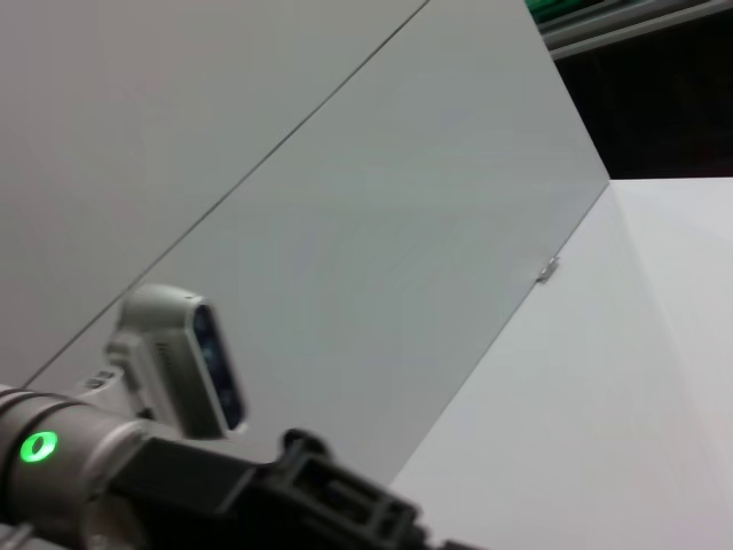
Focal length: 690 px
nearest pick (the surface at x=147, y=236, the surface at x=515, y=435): the surface at x=147, y=236
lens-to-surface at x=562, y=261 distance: 969 mm
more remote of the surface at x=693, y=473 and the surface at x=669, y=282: the surface at x=669, y=282
